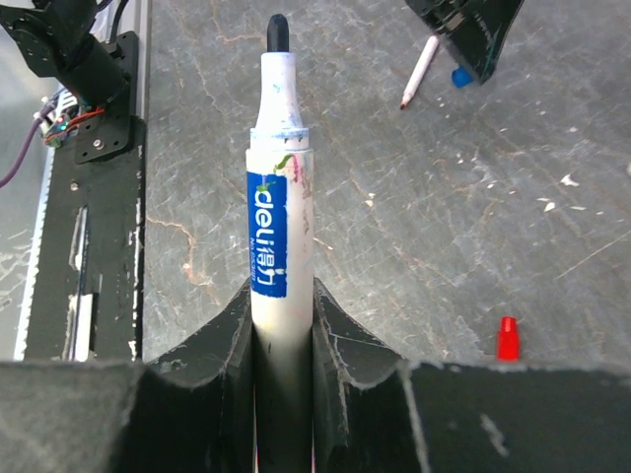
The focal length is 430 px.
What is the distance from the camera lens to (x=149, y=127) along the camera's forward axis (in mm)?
456

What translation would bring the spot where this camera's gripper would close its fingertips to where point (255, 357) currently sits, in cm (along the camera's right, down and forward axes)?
(-0.2, 0.9, -5.8)

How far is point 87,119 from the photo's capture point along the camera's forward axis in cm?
47.0

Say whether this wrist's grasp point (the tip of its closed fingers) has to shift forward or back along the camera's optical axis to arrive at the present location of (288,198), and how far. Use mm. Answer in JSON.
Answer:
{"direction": "back", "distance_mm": 60}

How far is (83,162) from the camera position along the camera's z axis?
44.6 centimetres

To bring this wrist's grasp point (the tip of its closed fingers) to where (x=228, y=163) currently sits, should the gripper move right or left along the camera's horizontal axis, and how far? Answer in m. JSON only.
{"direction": "left", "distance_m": 0.073}

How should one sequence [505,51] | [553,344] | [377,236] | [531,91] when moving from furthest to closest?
[505,51] → [531,91] → [377,236] → [553,344]

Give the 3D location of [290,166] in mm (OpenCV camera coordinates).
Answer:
(-5, -14, 88)

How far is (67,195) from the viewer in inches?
17.22

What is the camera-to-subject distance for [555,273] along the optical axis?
292 mm

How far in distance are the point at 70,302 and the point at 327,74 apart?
32.7cm

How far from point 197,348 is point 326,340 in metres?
0.03

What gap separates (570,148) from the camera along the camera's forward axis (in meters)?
0.33

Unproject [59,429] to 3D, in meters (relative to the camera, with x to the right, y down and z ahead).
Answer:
(-0.019, 0.014, 0.030)

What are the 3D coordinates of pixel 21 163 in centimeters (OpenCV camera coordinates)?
(-35.1, -8.8, 48.3)

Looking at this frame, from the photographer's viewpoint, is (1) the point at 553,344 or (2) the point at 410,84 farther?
(2) the point at 410,84

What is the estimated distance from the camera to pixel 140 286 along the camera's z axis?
37.0cm

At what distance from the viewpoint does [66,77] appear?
428 millimetres

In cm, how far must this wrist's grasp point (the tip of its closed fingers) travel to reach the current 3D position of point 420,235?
20.0

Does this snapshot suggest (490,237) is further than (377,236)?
No

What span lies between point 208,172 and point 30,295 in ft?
0.69

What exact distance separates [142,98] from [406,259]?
35.8 centimetres

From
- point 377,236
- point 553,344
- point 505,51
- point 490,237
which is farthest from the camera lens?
point 505,51

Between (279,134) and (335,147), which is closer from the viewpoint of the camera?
(279,134)

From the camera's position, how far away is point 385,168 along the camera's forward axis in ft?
1.18

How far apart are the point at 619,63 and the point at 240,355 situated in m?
0.40

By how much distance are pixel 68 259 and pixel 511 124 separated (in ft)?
1.36
